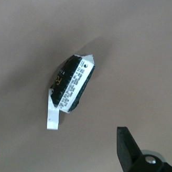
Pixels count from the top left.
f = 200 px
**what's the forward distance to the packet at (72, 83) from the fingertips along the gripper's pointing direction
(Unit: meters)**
0.113 meters

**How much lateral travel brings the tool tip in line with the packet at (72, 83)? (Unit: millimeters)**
13 millimeters to the right

